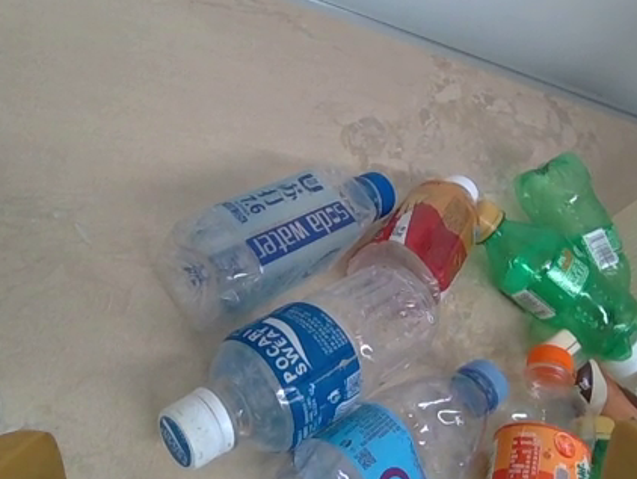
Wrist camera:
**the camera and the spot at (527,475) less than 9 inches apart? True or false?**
False.

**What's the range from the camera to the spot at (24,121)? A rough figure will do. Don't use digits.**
Thirteen inches.

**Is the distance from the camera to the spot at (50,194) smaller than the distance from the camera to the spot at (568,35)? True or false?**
True.

